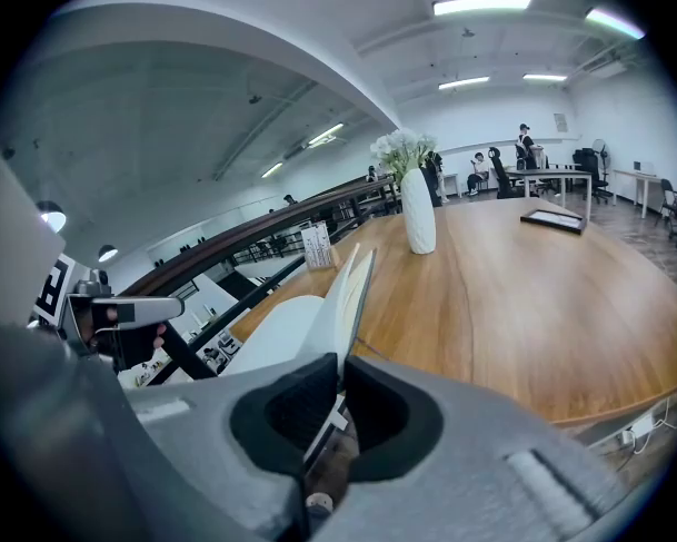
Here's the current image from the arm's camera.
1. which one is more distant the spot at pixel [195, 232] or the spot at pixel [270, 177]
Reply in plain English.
Ranking the spot at pixel [195, 232] and the spot at pixel [270, 177] by depth, the farther comes out as the spot at pixel [270, 177].
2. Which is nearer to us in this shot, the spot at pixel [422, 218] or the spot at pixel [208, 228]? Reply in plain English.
Between the spot at pixel [422, 218] and the spot at pixel [208, 228], the one closer to the camera is the spot at pixel [422, 218].
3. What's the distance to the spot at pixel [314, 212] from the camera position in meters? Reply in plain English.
Relative to the camera, the spot at pixel [314, 212] sits at a depth of 0.83 m.
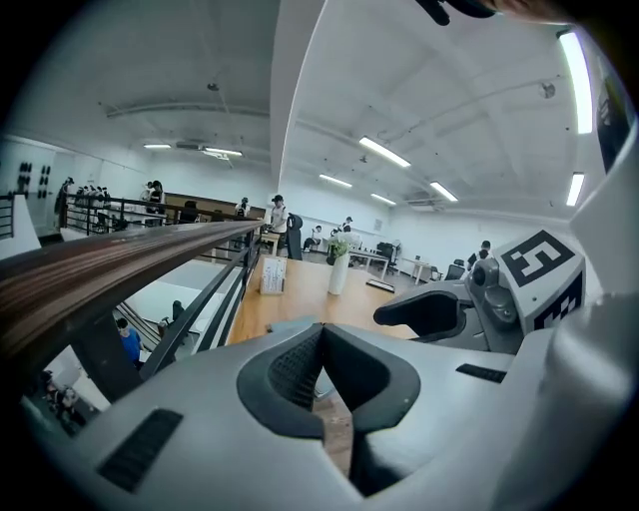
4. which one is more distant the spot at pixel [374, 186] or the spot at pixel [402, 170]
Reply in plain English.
Ranking the spot at pixel [374, 186] and the spot at pixel [402, 170] by depth, the farther comes out as the spot at pixel [374, 186].
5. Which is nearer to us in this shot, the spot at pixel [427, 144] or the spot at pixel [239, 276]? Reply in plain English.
Between the spot at pixel [427, 144] and the spot at pixel [239, 276], the one closer to the camera is the spot at pixel [239, 276].
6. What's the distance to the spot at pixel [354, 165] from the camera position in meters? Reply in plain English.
Relative to the camera, the spot at pixel [354, 165] sits at a depth of 4.56 m.
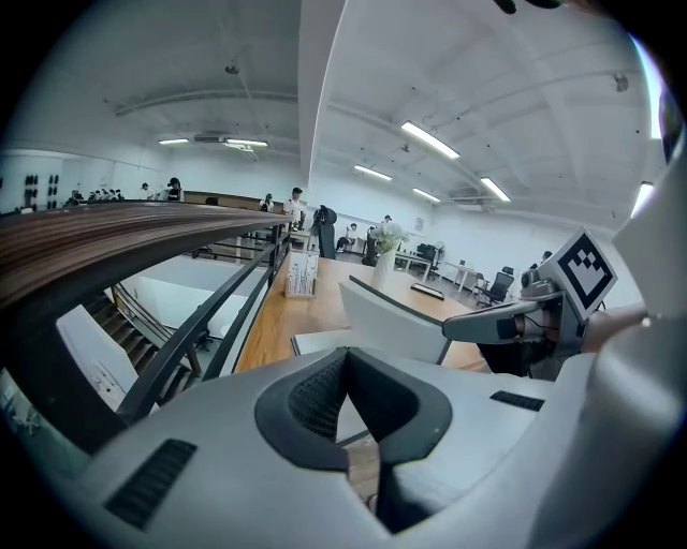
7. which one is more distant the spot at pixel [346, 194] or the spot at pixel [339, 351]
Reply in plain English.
Ranking the spot at pixel [346, 194] and the spot at pixel [339, 351] by depth, the farther comes out as the spot at pixel [346, 194].
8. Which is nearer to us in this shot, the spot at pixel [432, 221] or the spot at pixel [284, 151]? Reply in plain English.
Between the spot at pixel [432, 221] and the spot at pixel [284, 151], the one closer to the camera is the spot at pixel [284, 151].
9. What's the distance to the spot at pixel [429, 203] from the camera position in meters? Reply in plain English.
Relative to the camera, the spot at pixel [429, 203] sits at a depth of 6.13 m.
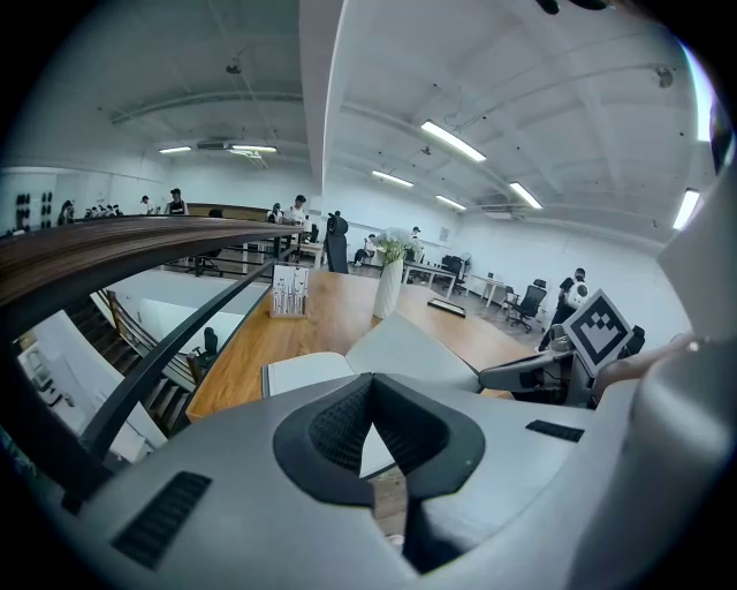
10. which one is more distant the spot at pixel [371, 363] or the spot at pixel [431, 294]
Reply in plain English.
Ranking the spot at pixel [371, 363] and the spot at pixel [431, 294] by depth, the farther comes out as the spot at pixel [431, 294].
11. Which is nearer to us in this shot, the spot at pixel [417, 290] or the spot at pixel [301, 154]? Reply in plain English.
Between the spot at pixel [417, 290] and the spot at pixel [301, 154], the one closer to the camera is the spot at pixel [417, 290].
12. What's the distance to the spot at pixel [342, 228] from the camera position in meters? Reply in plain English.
Relative to the camera, the spot at pixel [342, 228] sits at a depth of 1.44 m.
